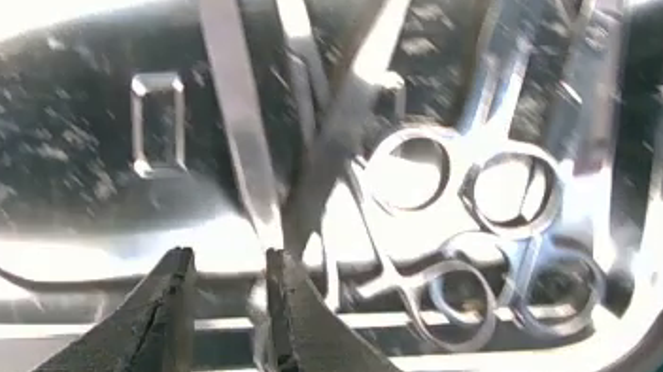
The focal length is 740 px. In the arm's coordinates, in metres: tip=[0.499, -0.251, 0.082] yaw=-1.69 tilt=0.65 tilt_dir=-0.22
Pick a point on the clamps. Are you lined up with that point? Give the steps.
Clamps: at (473, 189)
Spot straight below the gripper: (225, 184)
Gap right in the picture ≈ 0.070 m
Gap up in the picture ≈ -0.003 m
Picture right, in the arm's axes = (cos(yaw), sin(yaw)) = (cos(-1.69), sin(-1.69)) = (-0.119, -0.993)
Picture up, in the arm's axes = (-sin(yaw), cos(yaw)) = (0.993, -0.119)
Move = gap right · picture right + gap up · picture up = 0.070 · (-0.119, -0.993) + (-0.003) · (0.993, -0.119) = (-0.011, -0.069) m
New position = tip + move = (0.499, -0.251) + (-0.011, -0.069) = (0.488, -0.320) m
Length of the move = √((-0.011)² + (-0.069)²) = 0.070 m
Lined up (within 0.02 m)? 0.070 ≥ 0.02, so no
